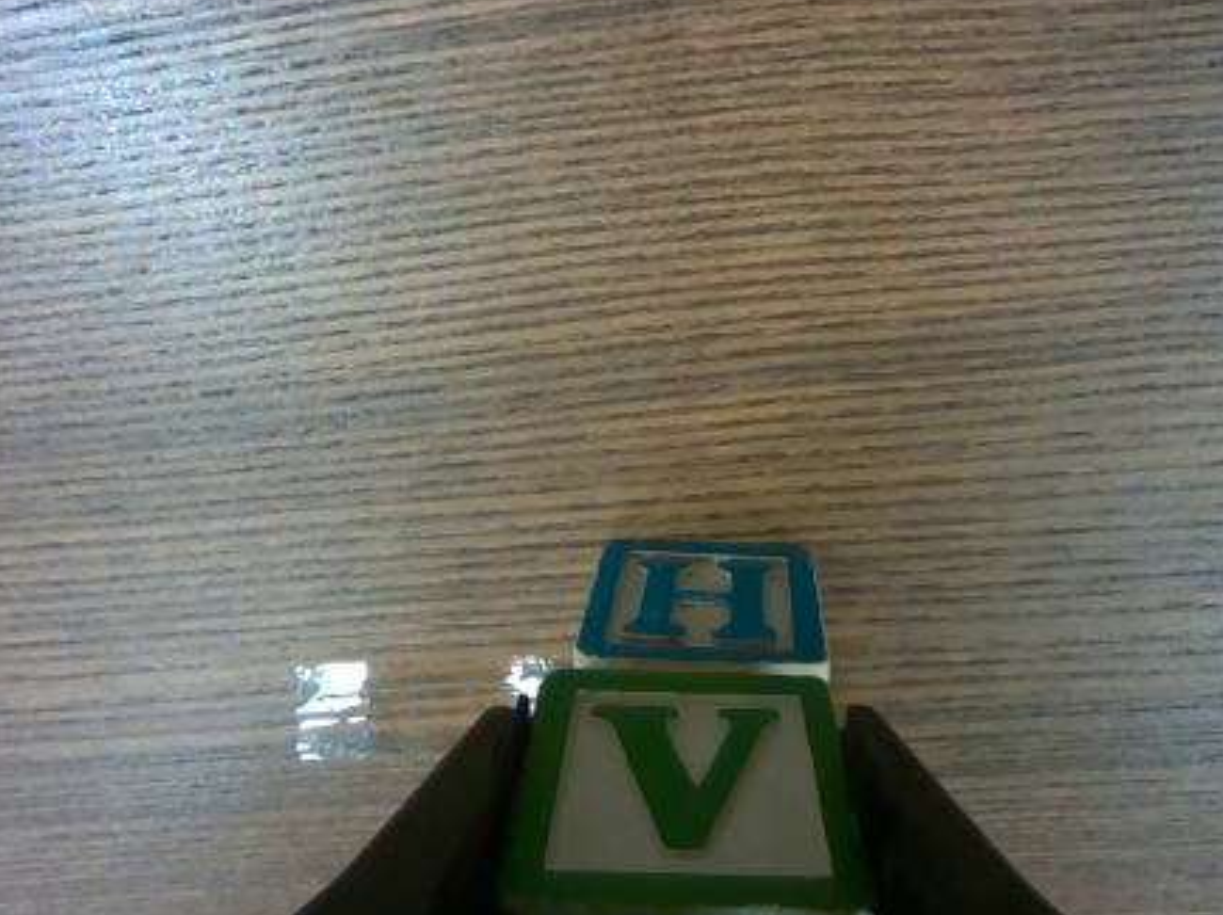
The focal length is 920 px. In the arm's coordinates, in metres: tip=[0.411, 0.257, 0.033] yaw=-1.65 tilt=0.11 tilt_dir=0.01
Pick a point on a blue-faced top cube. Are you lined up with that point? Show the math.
Blue-faced top cube: pixel (701, 602)
Where the gripper would land: (681, 751)
Offset right in the picture ~ 0.003 m
Offset up in the picture ~ 0.006 m
Picture right, in the arm's axes = (cos(yaw), sin(yaw)) = (cos(-1.65), sin(-1.65)) = (-0.079, -0.997)
Picture up, in the arm's axes = (-sin(yaw), cos(yaw)) = (0.997, -0.079)
Move = offset right * picture right + offset up * picture up = 0.003 * (-0.079, -0.997) + 0.006 * (0.997, -0.079) = (0.006, -0.003) m
Goal = tip + move = (0.411, 0.257) + (0.006, -0.003) = (0.417, 0.254) m
Length of the move = sqrt(0.006**2 + (-0.003)**2) = 0.007 m
Lined up (within 0.02 m)? 0.007 < 0.02, so yes
